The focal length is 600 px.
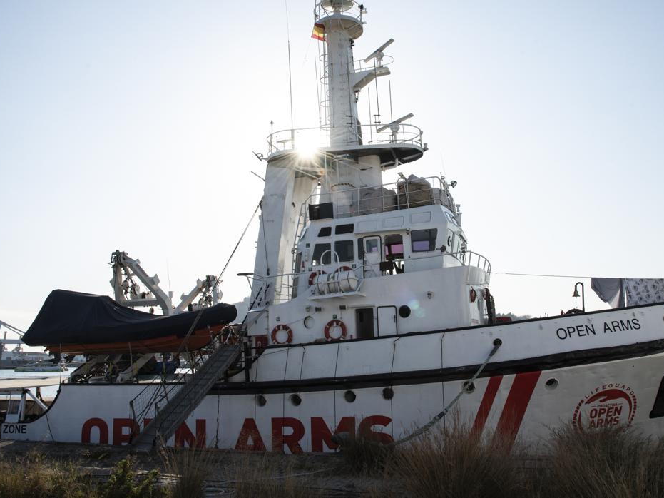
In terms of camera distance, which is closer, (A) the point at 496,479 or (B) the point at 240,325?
(A) the point at 496,479

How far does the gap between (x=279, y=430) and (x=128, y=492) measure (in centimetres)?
533

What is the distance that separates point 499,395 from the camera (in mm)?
10109

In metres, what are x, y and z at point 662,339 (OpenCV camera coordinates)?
(5.46, 1.49, 9.54)

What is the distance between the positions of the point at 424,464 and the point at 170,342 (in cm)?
890

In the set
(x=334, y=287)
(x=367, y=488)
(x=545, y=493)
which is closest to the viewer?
(x=545, y=493)

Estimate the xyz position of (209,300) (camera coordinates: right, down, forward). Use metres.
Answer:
(-4.15, 1.75, 20.49)

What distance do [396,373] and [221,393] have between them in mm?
4031

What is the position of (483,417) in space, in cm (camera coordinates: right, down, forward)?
(257, 285, 996)

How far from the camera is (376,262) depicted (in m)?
12.9

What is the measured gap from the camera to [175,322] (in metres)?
13.4

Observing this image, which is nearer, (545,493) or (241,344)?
(545,493)

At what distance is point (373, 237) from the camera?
13141 mm

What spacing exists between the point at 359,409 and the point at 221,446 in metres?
3.38

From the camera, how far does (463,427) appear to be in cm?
668

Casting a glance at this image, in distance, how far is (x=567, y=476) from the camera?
5778 millimetres

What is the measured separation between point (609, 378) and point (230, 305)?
7897 millimetres

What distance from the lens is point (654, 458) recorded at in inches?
239

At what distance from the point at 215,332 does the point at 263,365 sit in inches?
57.4

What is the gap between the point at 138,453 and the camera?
1140 centimetres

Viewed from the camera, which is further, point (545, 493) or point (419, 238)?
point (419, 238)

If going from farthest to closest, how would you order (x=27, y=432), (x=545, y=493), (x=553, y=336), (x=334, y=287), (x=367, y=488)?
(x=27, y=432)
(x=334, y=287)
(x=553, y=336)
(x=367, y=488)
(x=545, y=493)

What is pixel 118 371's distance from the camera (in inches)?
597
